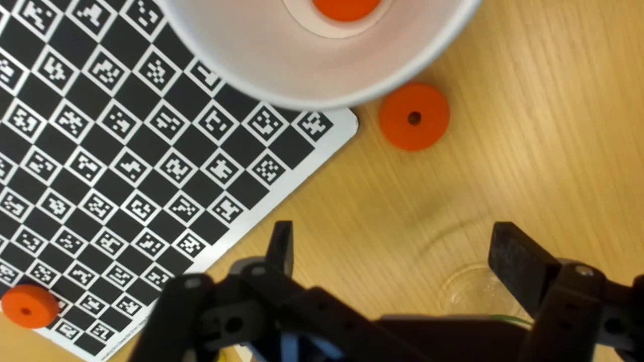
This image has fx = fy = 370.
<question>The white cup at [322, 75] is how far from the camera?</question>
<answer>The camera is 11.8 cm from the white cup at [322, 75].</answer>
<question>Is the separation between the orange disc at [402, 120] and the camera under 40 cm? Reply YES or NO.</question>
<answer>YES.</answer>
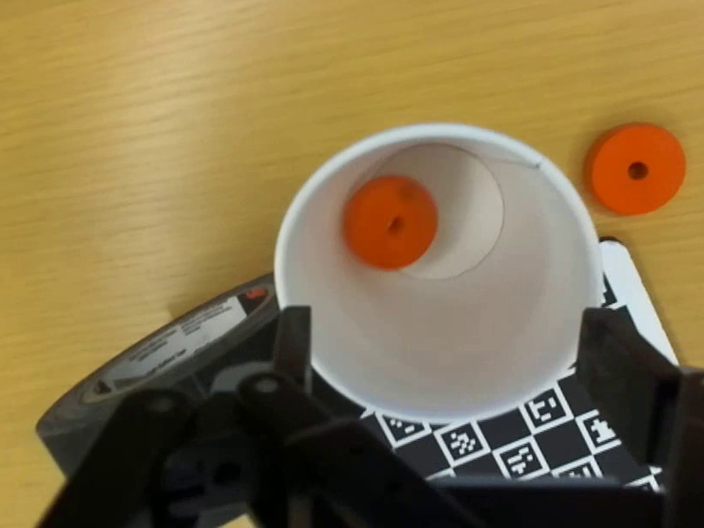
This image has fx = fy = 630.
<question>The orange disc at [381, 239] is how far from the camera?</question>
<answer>The camera is 24.8 cm from the orange disc at [381, 239].</answer>
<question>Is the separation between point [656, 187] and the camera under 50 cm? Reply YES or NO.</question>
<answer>YES.</answer>
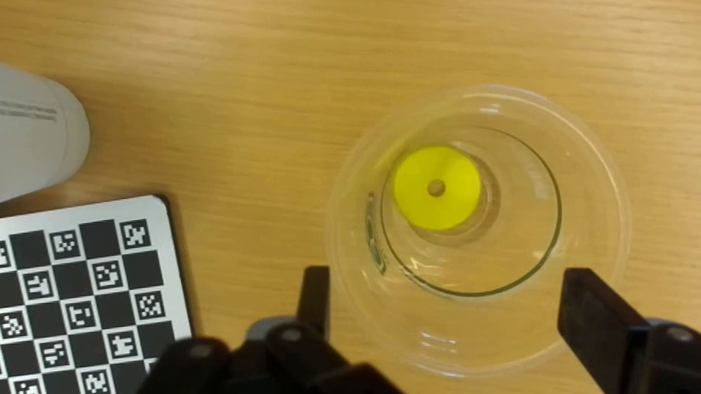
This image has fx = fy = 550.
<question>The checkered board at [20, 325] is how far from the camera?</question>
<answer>The camera is 30.0 cm from the checkered board at [20, 325].</answer>
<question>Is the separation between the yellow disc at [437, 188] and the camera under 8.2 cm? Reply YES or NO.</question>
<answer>NO.</answer>
